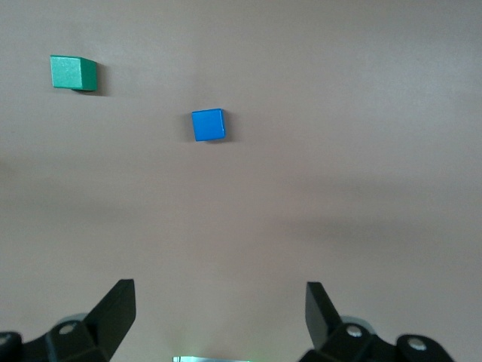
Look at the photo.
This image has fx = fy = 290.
Input: Before I do anything, I need to know how wide the blue cube near <208, 124> is. [cm]
Output: 5.4
Input: If I drew a straight line from the blue cube near <208, 124> to the brown bench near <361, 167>, how long would it be in cm?
Output: 29.6
Input: How far does the brown bench lie from the point of view of this shot in cm?
Output: 55.0
Input: What depth would a depth sensor at the camera report for the blue cube near <208, 124> in cm?
Output: 48.7
Input: From the camera, how far is the green cube near <72, 73> in cm?
Output: 46.3
